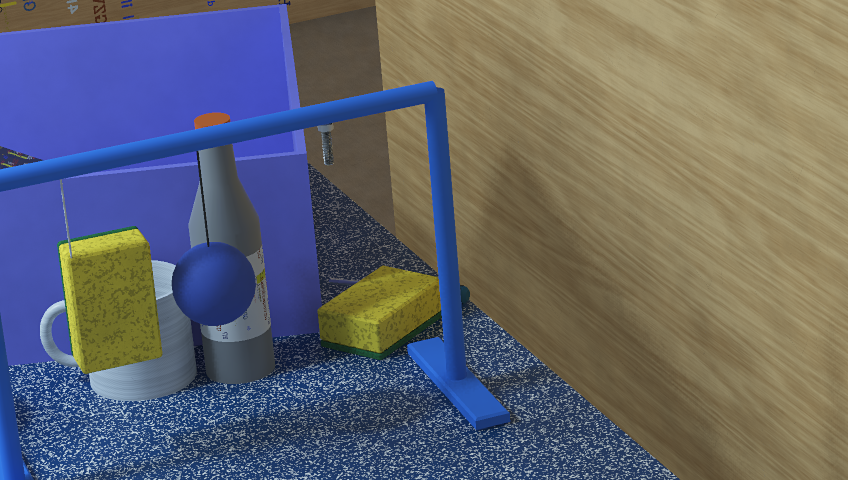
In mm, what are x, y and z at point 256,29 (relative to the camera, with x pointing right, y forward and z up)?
(-165, 2795, 207)

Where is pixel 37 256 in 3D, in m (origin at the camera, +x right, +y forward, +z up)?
(-0.333, 2.446, -0.014)

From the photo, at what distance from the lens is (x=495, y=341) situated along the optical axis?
2.454m

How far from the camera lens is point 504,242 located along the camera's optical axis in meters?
3.135

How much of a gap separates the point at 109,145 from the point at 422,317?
497 mm

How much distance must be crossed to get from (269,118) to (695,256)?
618 mm

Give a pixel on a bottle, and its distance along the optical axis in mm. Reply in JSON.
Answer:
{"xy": [241, 230], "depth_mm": 2365}

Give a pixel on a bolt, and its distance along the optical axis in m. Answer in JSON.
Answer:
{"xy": [327, 143], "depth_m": 2.253}

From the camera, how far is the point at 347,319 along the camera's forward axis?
244.0cm

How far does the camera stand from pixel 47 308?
2.466 m

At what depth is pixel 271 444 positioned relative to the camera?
7.583ft

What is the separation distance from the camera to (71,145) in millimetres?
2826

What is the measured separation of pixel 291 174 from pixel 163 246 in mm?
128

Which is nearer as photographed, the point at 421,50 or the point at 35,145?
the point at 35,145

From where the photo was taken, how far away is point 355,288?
2488mm

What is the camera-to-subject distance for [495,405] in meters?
2.318

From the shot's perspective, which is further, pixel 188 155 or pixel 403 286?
pixel 188 155

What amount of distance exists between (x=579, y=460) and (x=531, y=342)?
2.908 ft

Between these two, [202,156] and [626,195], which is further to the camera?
[626,195]
